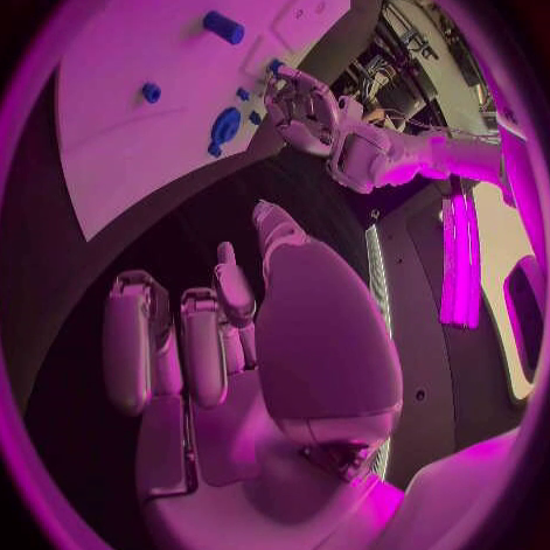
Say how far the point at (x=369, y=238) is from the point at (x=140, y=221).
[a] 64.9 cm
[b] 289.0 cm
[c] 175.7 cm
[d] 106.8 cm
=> b
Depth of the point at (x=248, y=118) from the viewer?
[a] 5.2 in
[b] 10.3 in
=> b
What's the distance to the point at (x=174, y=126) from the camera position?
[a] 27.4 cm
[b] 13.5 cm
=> b
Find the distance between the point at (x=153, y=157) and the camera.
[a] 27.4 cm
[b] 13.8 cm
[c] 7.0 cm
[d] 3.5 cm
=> b
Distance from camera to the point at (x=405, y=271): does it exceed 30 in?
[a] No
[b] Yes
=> b
